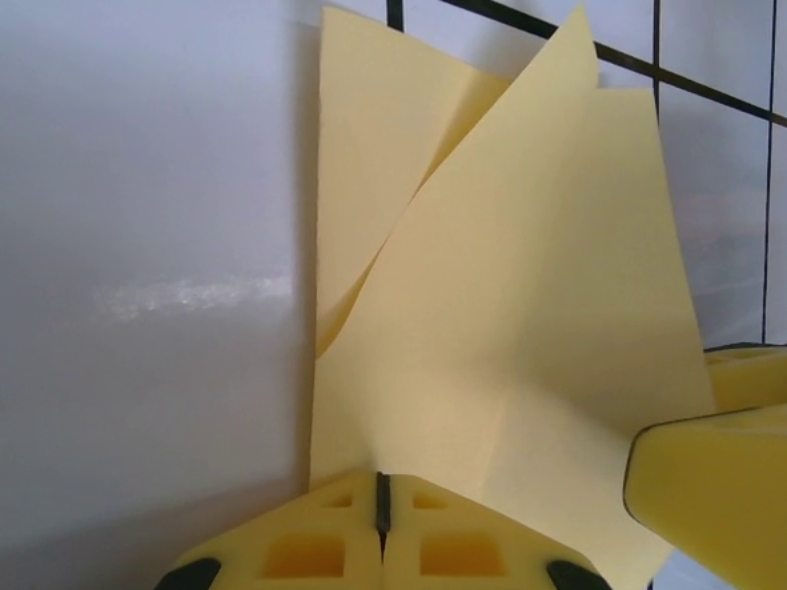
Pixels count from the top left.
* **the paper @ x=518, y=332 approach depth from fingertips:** 0.03 m.
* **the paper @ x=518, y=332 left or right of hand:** Right.
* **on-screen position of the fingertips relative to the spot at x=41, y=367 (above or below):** Below.
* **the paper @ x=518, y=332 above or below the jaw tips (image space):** Above.
